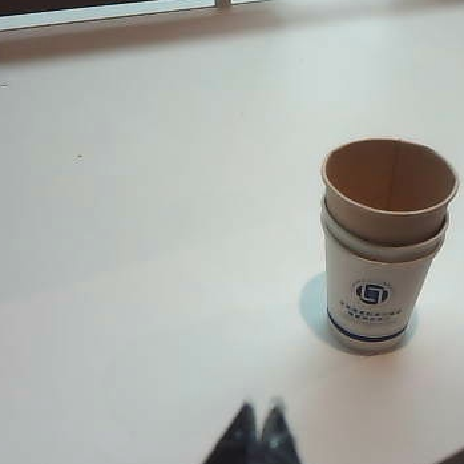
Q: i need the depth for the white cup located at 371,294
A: 346 mm.
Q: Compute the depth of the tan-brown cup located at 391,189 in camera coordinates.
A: 374 mm.
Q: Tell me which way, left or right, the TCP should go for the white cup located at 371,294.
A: Right.
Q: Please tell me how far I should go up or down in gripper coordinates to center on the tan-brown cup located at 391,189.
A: 103 mm down.
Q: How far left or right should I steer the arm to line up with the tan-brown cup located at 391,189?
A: 52 mm to the right.
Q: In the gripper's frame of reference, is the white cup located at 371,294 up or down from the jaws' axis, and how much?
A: 142 mm down.
